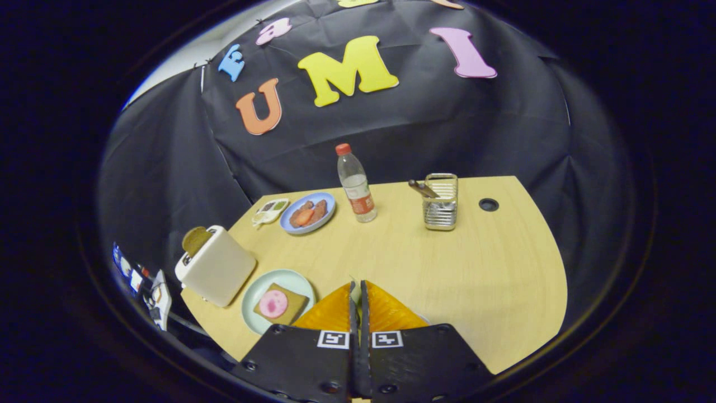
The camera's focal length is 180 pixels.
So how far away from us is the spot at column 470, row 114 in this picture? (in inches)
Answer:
The camera is 18.5 in from the spot at column 470, row 114.
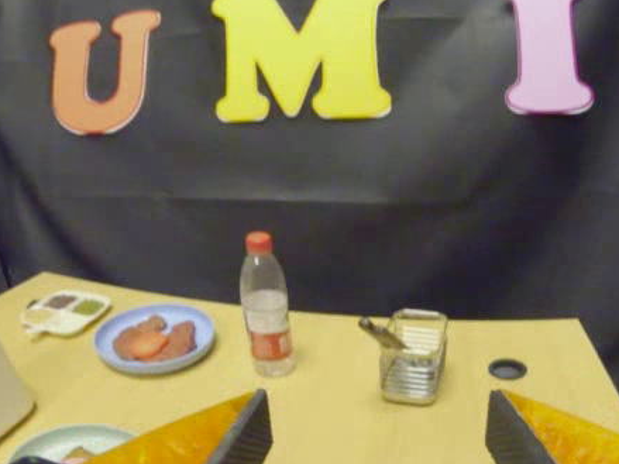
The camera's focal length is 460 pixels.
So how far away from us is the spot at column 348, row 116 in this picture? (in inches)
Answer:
The camera is 31.8 in from the spot at column 348, row 116.
